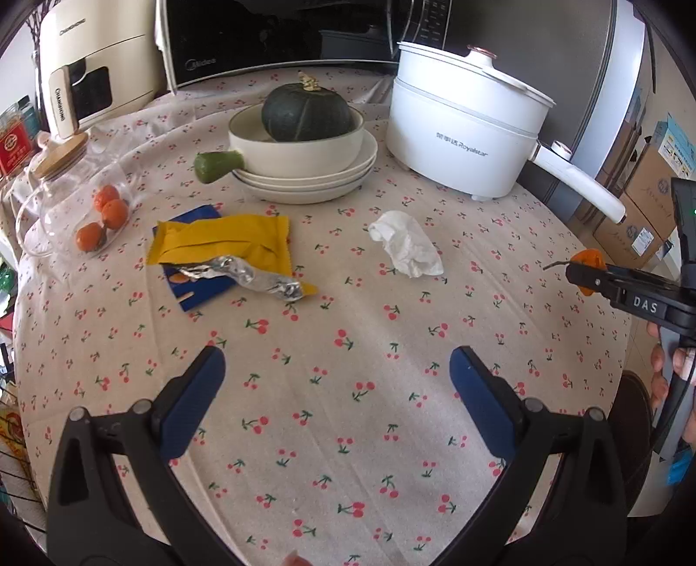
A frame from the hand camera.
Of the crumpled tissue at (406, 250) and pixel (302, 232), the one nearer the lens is the crumpled tissue at (406, 250).
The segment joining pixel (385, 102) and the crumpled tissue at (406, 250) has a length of 392 millimetres.
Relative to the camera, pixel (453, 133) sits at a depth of 256 millimetres.
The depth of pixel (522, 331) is 198 millimetres.
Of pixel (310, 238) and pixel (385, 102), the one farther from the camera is pixel (385, 102).
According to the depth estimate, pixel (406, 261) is 208 millimetres from the camera.
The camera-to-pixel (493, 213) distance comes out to 306 millimetres.
